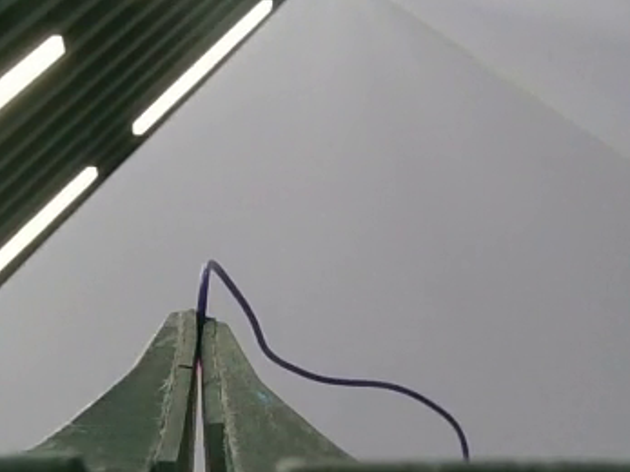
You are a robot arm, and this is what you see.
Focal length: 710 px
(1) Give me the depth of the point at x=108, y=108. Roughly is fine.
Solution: 284 centimetres.
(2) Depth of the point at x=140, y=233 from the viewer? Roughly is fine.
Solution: 81 centimetres.
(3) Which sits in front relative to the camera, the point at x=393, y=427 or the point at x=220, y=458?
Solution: The point at x=220, y=458.
